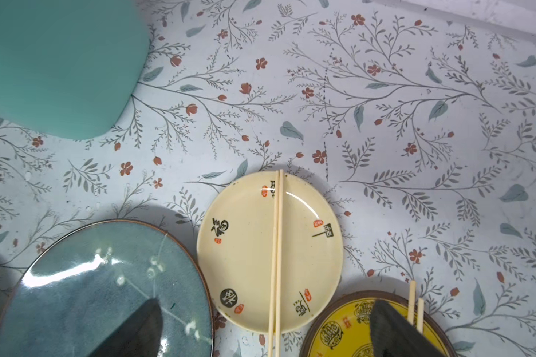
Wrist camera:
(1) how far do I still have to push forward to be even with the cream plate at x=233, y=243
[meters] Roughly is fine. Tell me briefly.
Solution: About 0.15 metres along the axis.
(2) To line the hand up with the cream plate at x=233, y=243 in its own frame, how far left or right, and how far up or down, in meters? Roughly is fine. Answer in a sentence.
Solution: It's 0.04 metres left and 0.10 metres down in the gripper's frame.
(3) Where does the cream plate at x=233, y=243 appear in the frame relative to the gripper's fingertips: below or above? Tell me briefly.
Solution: In the frame, the cream plate at x=233, y=243 is above the gripper's fingertips.
